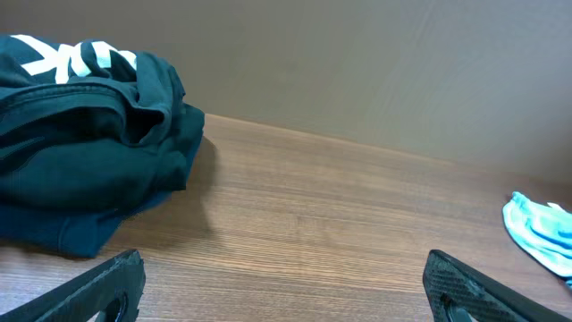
Prompt: Which way, and how far, should the hand shift sideways to be centered on the garment near column 102, row 129?
A: 177 millimetres left
B: 177 millimetres right
Response: A

Prompt: How far ahead, along the approach direction, is the garment near column 102, row 129 from the gripper fingers?
A: 192 millimetres
B: 397 millimetres
Response: A

